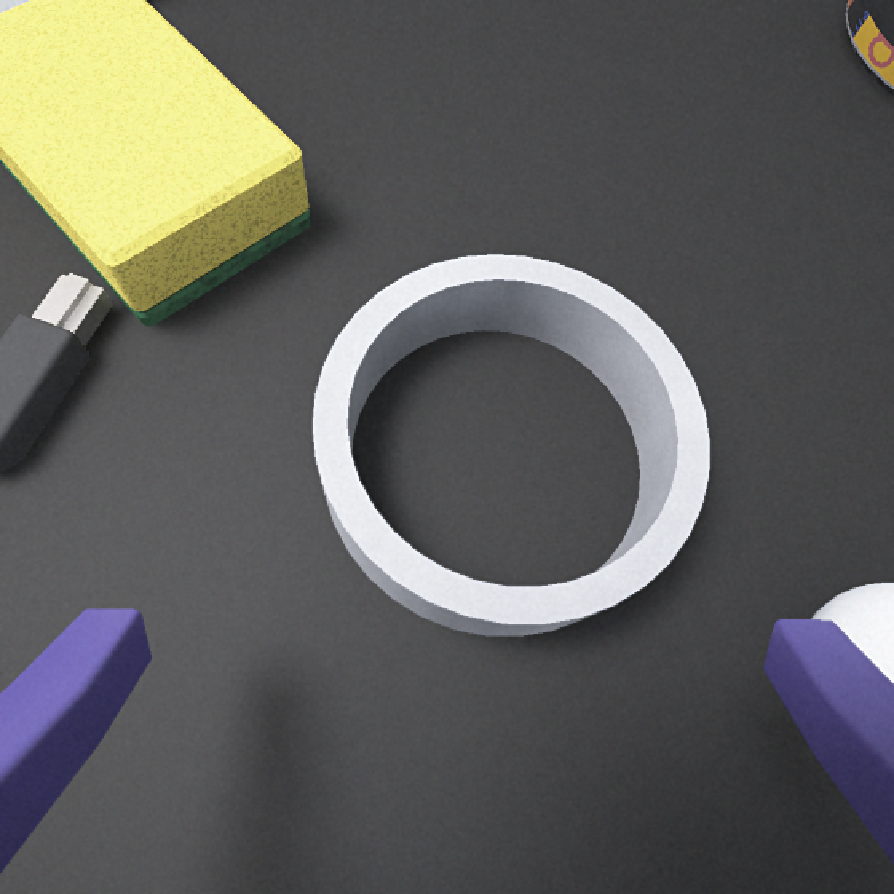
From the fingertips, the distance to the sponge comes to 14 cm.
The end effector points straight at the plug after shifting 10 cm left and 2 cm up.
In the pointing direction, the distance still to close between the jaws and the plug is 7 cm.
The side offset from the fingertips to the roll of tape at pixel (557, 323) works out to 3 cm right.
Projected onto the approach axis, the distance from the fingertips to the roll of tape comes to 9 cm.
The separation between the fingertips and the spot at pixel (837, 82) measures 25 cm.
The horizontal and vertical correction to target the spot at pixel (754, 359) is 9 cm right and 2 cm up.
